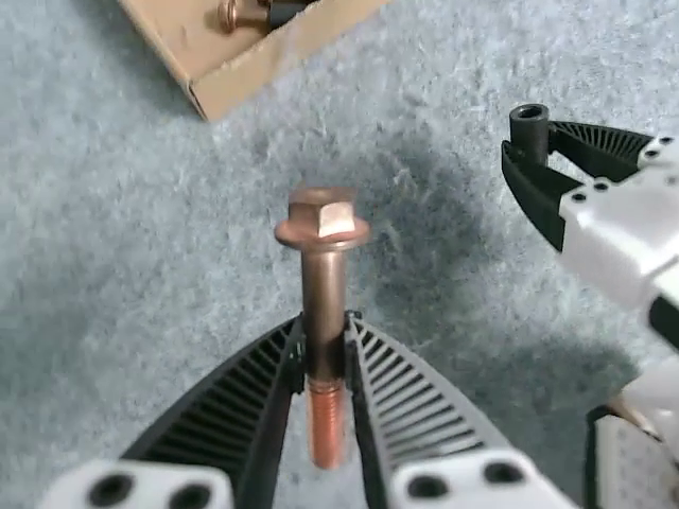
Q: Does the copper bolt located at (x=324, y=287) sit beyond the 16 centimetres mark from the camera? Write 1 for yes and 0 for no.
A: 0
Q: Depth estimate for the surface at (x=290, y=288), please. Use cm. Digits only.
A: 29.3
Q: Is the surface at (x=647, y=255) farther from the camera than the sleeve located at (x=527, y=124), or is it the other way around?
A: sleeve located at (x=527, y=124)
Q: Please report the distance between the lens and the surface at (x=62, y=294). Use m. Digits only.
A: 0.293
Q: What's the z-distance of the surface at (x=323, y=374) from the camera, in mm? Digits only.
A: 118
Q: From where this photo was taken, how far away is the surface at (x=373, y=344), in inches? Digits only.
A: 4.5
